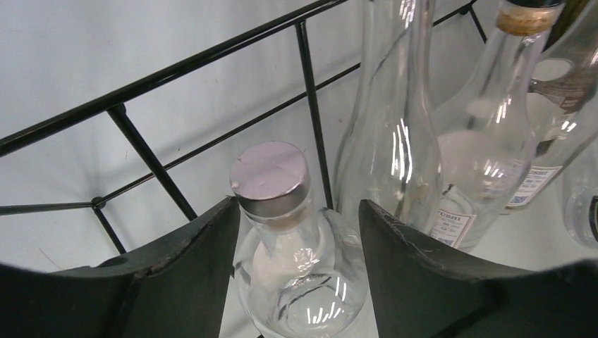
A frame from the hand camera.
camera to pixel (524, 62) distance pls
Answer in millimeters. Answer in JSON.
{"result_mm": 185}
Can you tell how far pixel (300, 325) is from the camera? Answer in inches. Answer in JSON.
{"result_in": 6.6}
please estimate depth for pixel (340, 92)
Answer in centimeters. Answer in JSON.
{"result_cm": 36.1}
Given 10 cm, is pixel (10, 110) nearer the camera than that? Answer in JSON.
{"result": false}
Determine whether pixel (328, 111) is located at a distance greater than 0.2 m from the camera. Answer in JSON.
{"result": true}
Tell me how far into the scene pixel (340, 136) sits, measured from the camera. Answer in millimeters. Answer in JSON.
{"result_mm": 356}
